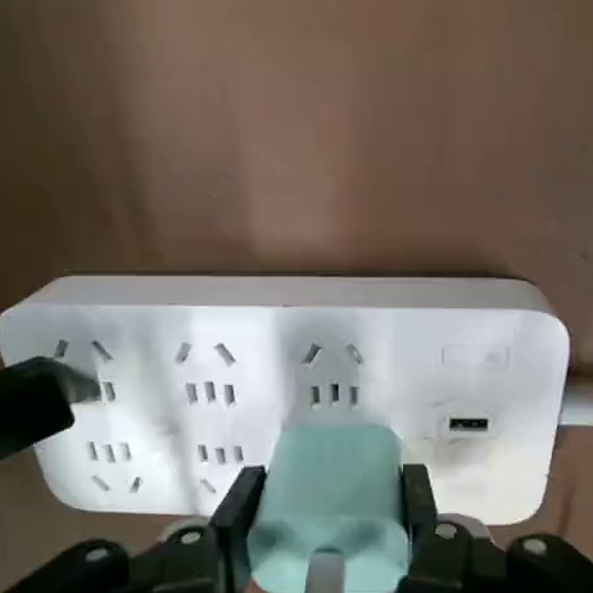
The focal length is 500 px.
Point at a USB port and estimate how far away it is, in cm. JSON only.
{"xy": [462, 424], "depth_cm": 16.2}
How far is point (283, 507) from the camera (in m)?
0.128
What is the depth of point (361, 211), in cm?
16.4
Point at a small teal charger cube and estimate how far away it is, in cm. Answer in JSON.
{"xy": [331, 494], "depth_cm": 13.2}
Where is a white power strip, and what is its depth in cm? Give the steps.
Position in the image: (203, 365)
Edges: (101, 397), (560, 401)
Size in pixels = √((560 - 101)² + (401 - 397)²) = 459 px
True size ≈ 15.0 cm
Distance = focal length × true size / size in pixels = 500 × 15.0 / 459 = 16.3 cm
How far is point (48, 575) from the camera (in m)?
0.096
